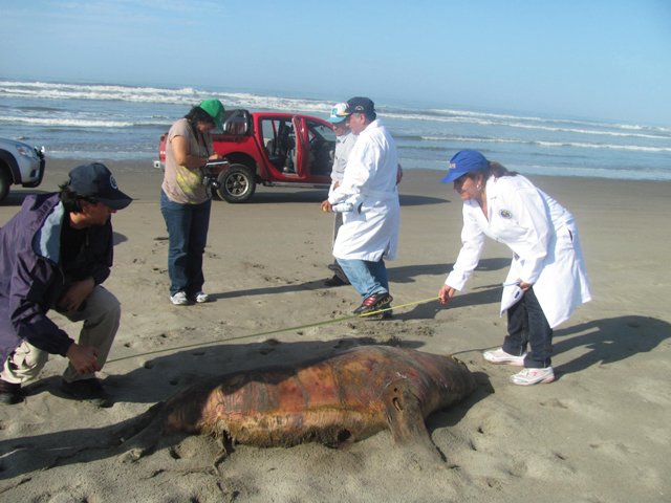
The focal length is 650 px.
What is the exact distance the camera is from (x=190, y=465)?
11.5 feet

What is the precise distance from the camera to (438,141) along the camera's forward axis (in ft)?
89.4

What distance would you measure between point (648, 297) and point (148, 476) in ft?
18.3

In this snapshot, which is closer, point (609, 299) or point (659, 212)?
point (609, 299)

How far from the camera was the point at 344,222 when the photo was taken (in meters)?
6.05

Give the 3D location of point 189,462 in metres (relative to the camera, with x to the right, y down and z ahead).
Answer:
(-0.79, 1.14, 3.54)

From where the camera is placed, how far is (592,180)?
18.7 m

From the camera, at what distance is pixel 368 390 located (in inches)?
155

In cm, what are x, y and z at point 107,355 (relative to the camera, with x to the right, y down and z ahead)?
(-154, 71, 443)

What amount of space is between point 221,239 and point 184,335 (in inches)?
140

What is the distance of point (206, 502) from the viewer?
3197mm

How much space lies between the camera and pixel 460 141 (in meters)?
28.5

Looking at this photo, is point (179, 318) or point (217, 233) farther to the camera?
point (217, 233)

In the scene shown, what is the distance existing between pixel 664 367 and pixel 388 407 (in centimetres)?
248

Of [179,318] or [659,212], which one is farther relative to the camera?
[659,212]

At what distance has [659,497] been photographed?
11.0ft

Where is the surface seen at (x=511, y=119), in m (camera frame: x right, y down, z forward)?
(13.73, -10.29, 51.19)

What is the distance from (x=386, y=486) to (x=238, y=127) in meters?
9.48

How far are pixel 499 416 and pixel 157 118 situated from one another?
2474 centimetres

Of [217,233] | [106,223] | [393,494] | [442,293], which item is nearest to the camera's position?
[393,494]

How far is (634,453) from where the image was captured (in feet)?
12.4

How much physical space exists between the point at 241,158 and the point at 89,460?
351 inches

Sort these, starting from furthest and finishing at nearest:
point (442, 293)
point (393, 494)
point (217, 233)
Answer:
point (217, 233) → point (442, 293) → point (393, 494)
